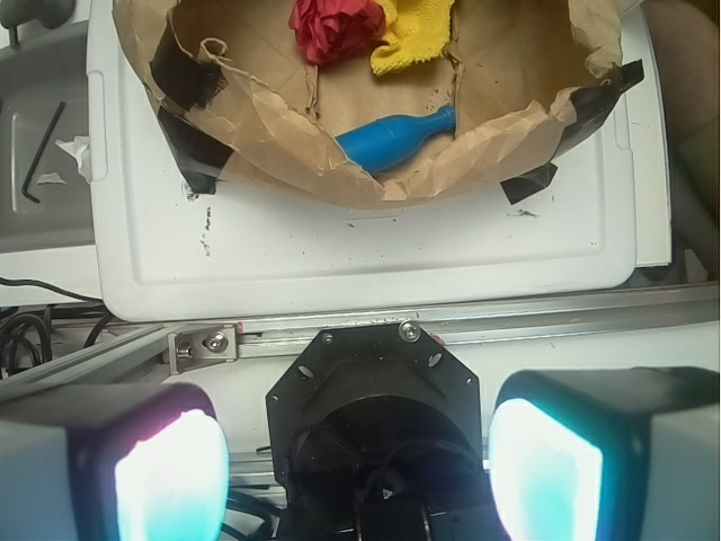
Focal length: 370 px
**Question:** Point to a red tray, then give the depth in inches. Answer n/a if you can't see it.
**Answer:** n/a

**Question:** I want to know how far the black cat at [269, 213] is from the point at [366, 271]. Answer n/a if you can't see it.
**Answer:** n/a

